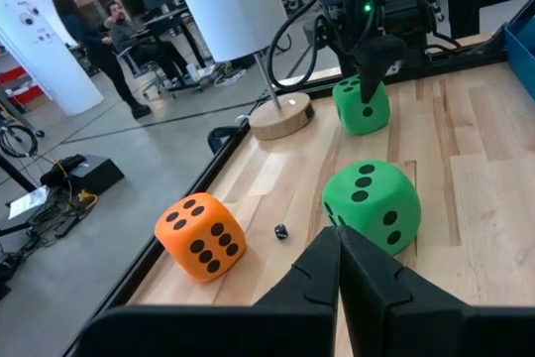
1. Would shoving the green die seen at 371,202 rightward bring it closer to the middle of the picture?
no
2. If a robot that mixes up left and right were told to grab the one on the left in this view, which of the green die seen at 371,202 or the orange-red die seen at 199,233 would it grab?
the green die
